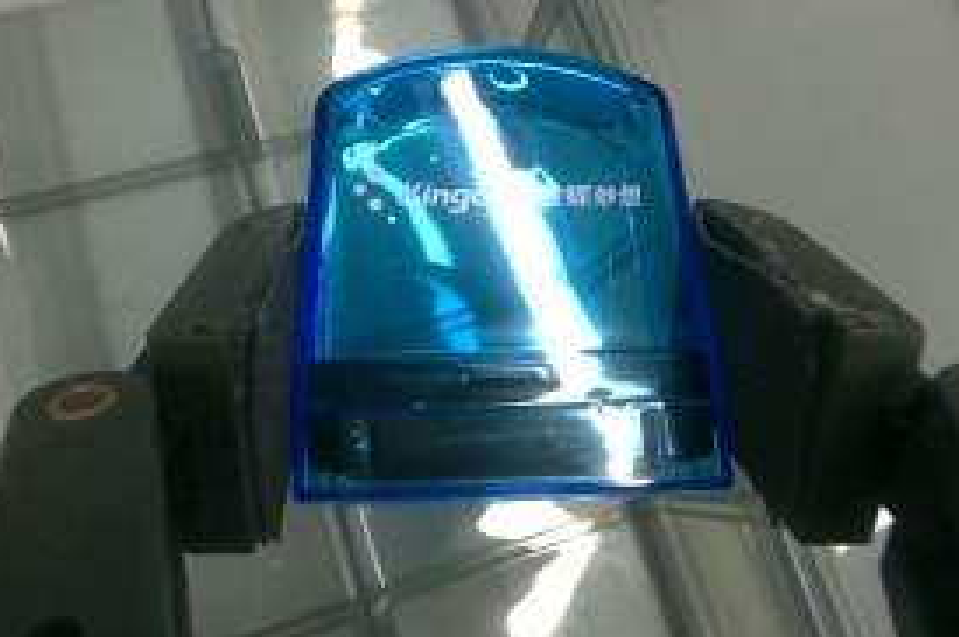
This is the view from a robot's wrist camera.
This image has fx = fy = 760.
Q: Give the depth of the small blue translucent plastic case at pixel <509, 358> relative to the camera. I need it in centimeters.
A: 9.0cm
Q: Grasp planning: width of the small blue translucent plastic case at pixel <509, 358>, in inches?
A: 1.9in
